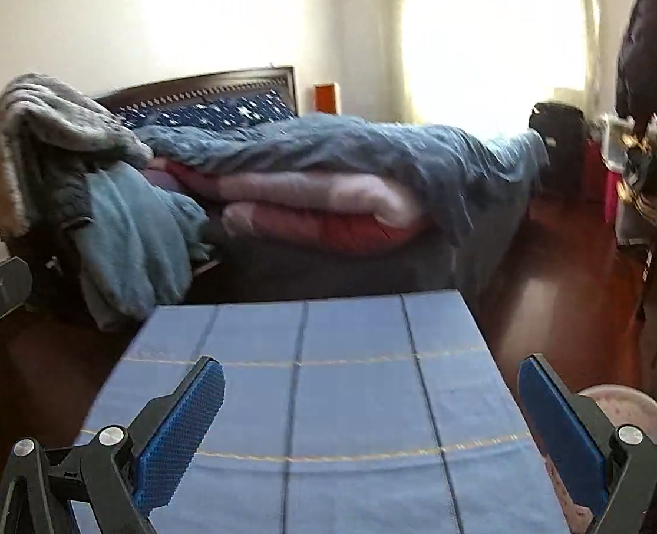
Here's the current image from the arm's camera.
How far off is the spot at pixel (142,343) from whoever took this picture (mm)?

Estimated at 562 mm.

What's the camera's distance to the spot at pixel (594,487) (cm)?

It's roughly 5.4 cm from the lens.

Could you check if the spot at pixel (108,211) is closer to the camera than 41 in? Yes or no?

Yes.

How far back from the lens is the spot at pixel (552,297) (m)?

Looks like 1.350 m.

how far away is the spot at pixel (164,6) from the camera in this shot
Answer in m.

That's 1.826 m.

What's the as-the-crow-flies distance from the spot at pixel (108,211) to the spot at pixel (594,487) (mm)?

Around 879 mm.

